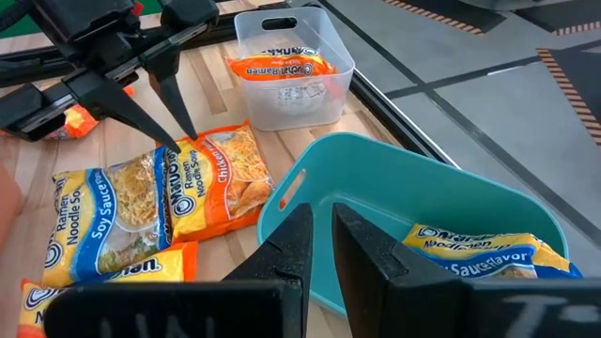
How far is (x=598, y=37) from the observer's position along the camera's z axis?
2281 millimetres

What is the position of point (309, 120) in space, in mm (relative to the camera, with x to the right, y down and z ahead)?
(15, -60, 402)

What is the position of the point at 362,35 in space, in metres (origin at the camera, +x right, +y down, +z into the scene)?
(0.498, -1.008, 2.342)

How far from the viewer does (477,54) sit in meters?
2.138

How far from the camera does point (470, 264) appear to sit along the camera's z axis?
0.697 feet

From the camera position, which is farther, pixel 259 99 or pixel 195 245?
pixel 259 99

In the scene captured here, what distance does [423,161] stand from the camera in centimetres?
26.8

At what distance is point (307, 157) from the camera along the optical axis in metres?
0.273

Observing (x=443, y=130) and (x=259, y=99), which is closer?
(x=259, y=99)

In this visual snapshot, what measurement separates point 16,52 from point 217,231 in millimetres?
511

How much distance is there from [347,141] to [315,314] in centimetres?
15.6

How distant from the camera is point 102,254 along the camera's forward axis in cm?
26.6

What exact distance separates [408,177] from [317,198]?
0.092 m

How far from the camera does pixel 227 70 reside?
502 millimetres

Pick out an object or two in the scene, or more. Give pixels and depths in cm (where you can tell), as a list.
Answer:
- orange packet (280,65): 35.8 cm
- teal tub (377,188): 30.9 cm
- clear tub (323,94)

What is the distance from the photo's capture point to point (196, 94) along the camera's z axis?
0.462 m

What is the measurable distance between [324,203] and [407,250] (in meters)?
0.252

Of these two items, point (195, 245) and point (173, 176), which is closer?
point (195, 245)
